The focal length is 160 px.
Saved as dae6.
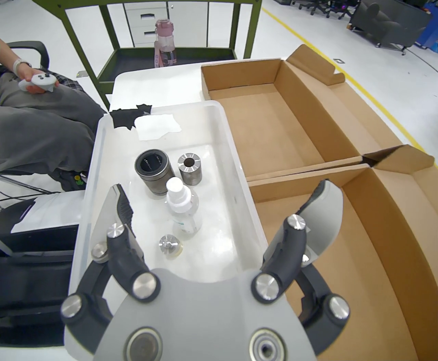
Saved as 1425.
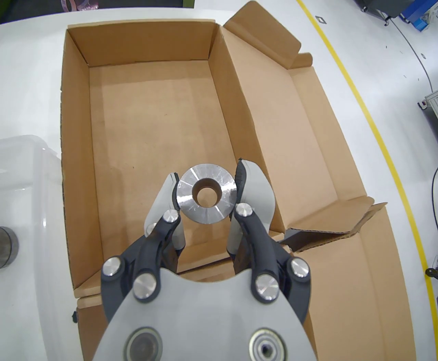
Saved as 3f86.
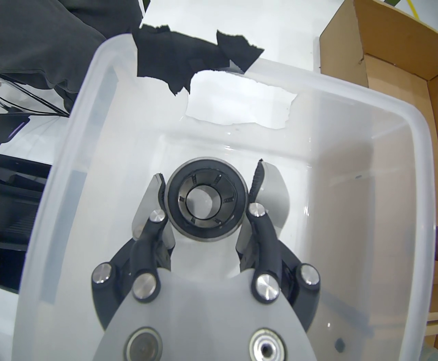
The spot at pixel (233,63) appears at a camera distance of 8.6 cm.
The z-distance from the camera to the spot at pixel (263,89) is 19.9 cm.
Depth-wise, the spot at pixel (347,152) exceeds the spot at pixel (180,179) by 2.5 cm.
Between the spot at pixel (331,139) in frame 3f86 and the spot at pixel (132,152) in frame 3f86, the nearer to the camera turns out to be the spot at pixel (331,139) in frame 3f86.
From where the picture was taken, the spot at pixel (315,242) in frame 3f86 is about 15.4 cm away.
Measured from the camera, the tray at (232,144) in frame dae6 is 23.0 cm away.
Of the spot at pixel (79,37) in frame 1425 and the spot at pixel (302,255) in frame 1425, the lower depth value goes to the spot at pixel (302,255) in frame 1425.
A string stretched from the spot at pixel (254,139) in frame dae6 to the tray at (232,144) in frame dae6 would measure 14.5 cm.
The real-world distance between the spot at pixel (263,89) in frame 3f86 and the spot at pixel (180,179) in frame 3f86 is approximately 16.4 cm.
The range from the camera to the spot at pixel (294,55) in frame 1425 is 32.8 cm.
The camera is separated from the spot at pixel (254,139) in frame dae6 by 35.5 cm.
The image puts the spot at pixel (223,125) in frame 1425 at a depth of 27.1 cm.
